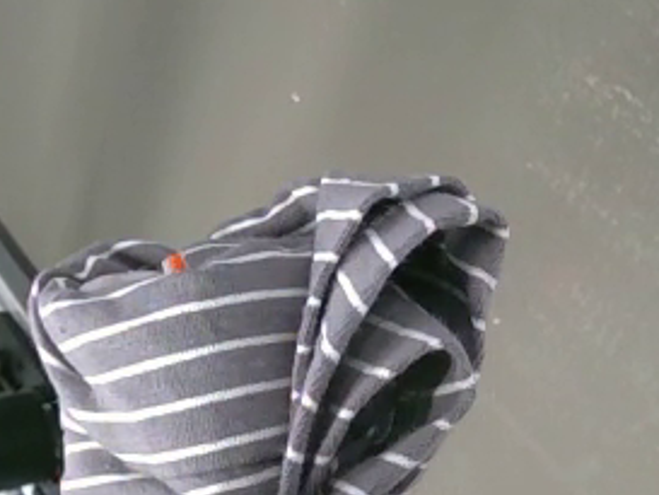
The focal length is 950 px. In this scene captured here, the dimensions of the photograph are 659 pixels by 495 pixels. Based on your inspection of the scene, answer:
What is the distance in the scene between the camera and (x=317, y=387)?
118mm

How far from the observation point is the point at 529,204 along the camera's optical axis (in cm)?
36.5

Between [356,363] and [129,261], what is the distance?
0.146 feet

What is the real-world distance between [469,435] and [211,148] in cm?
20.7

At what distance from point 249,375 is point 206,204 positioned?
38.9 cm

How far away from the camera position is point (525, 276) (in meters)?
0.368

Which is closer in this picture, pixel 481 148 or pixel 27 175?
pixel 481 148

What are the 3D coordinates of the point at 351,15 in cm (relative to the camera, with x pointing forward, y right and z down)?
(42.4, 0.9, -9.8)

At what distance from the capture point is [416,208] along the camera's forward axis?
0.128 m

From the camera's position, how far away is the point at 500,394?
0.379m

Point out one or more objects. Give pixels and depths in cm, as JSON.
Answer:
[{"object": "grey-white striped underwear", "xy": [191, 370], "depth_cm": 12.6}]

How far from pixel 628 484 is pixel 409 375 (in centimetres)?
24.2

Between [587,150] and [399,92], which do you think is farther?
[399,92]

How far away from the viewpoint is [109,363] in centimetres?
13.1

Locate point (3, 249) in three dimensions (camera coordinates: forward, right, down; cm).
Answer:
(68.7, -23.7, 0.3)

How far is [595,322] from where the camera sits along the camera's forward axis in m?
0.348

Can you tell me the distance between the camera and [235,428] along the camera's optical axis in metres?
0.123

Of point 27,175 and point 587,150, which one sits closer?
point 587,150
